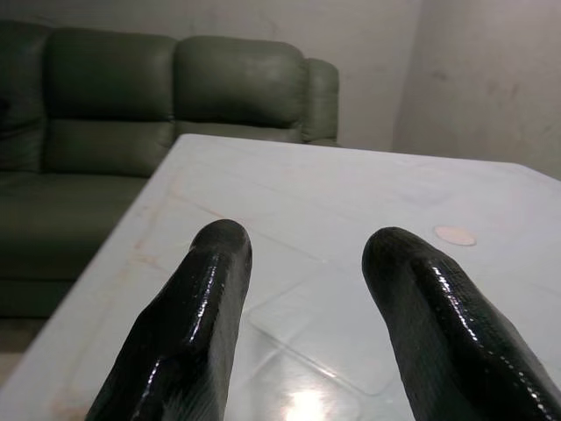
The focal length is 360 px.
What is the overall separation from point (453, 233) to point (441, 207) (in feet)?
0.300

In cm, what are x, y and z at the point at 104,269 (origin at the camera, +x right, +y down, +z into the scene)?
(-15.9, 5.3, 31.2)

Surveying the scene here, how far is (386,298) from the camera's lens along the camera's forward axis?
91 mm

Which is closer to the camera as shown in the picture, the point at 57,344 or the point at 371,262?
the point at 371,262

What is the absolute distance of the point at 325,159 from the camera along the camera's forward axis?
83.1 cm

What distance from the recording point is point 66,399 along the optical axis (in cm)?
20.0

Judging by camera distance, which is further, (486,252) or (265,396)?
(486,252)

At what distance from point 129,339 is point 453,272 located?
6.3 cm

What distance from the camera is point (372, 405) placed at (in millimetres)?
217

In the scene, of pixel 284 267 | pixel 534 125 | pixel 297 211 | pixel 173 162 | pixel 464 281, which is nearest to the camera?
pixel 464 281

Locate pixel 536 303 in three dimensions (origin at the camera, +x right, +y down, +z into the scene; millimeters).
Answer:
(234, 88, 332)

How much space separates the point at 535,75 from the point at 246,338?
107.8cm

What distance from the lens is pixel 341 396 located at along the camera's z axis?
0.220 m

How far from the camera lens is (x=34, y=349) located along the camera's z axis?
22.6cm

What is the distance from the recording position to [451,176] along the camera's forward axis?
81.7cm

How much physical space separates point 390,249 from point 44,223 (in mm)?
1105

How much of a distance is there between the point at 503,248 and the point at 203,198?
0.378 m

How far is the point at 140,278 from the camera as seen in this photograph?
12.05 inches

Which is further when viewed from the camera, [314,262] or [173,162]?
[173,162]

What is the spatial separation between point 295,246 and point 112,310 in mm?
186

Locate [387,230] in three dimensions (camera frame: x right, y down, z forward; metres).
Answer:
(0.029, 0.006, 0.100)

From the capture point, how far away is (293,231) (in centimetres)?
41.1

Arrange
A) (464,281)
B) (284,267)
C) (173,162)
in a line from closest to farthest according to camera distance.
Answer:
1. (464,281)
2. (284,267)
3. (173,162)
